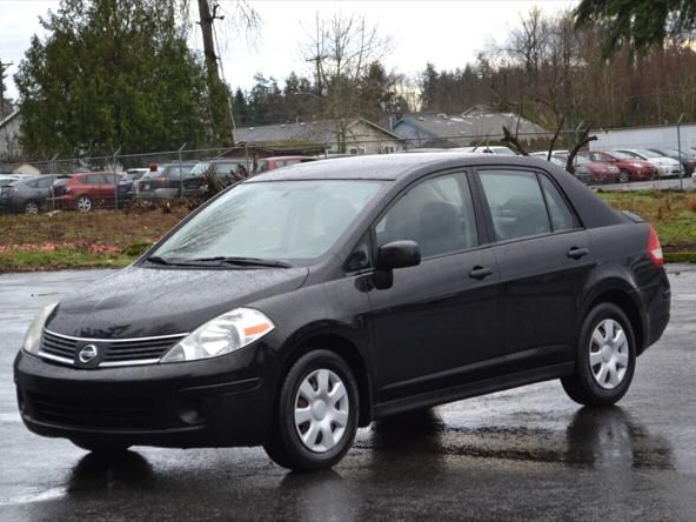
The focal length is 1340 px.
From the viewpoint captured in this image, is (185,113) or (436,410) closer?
(436,410)

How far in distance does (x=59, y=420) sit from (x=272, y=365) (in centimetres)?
117

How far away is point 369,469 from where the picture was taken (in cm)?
702

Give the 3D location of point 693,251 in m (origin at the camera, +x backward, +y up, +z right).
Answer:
(-19.77, 0.15, 5.08)

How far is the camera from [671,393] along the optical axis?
9084mm

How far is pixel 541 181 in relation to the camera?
8656mm

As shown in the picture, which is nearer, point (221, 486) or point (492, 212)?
point (221, 486)

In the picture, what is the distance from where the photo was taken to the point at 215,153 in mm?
49690

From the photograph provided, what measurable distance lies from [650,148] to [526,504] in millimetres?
53661

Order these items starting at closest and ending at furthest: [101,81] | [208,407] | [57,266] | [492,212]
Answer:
1. [208,407]
2. [492,212]
3. [57,266]
4. [101,81]

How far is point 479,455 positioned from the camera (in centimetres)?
731

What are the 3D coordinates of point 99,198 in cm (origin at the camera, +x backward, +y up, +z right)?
(-4295, 202, -797)

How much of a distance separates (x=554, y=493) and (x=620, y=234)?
115 inches

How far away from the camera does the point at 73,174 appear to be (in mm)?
43821

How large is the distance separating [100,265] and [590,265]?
52.8 ft

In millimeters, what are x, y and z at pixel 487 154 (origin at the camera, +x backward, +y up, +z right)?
(-8420, 668, 874)

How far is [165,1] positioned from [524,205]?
5456 centimetres

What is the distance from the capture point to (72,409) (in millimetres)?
6792

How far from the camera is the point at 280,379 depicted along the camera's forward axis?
676 centimetres

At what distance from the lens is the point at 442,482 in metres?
6.66

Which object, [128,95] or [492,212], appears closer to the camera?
[492,212]

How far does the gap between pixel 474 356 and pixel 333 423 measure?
1212mm

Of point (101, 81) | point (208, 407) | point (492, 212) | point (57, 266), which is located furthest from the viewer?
point (101, 81)
